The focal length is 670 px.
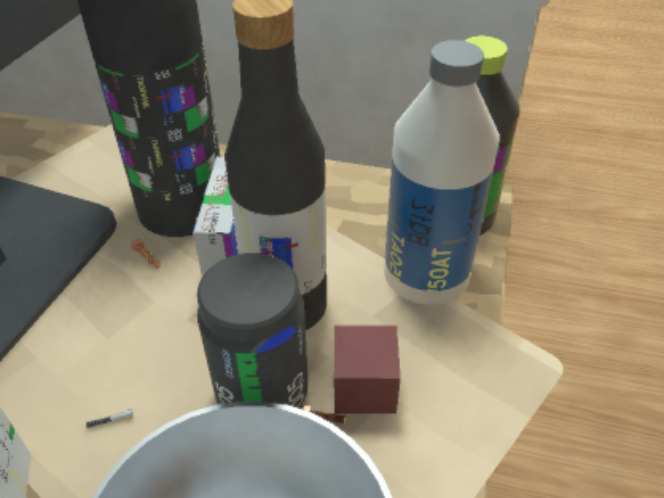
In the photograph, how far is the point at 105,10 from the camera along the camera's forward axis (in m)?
0.42

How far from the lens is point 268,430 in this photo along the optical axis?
0.39 meters

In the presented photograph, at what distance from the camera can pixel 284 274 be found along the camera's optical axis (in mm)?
380

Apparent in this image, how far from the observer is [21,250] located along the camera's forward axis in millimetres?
525

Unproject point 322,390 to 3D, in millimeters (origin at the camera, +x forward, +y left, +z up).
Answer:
(446, 6, -94)

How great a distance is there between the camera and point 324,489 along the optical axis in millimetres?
379

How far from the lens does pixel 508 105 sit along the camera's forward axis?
476mm

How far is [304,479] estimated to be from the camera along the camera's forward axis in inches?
15.16

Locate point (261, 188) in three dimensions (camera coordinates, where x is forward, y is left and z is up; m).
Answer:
(0.383, 0.040, 0.034)

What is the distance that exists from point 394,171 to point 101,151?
323mm

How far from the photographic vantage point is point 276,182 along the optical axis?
14.95 inches

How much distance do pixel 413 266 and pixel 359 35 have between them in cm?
54.3

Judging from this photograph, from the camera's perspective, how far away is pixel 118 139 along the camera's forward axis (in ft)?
1.63

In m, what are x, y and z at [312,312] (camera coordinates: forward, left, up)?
(0.473, 0.013, -0.045)
